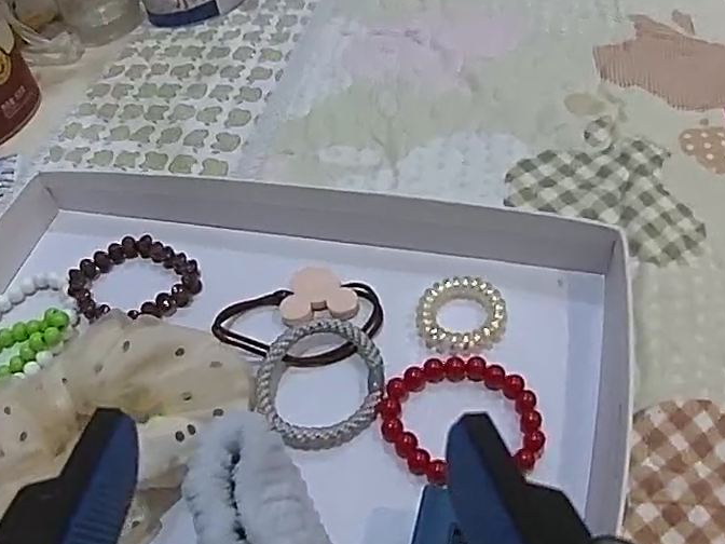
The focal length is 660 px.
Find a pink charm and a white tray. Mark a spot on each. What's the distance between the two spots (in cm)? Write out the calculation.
Pink charm: pixel (317, 291), depth ≈ 32.0 cm
White tray: pixel (558, 272), depth ≈ 30.5 cm
Gap across the image ≈ 11.9 cm
Depth gap = 32.0 − 30.5 = 1.5 cm
Straight-line distance = √(gap across the image² + depth gap²) = √(11.9² + 1.5²) = 12.0 cm
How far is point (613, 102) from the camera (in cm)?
38.4
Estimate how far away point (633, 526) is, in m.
0.218
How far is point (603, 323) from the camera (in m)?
0.281
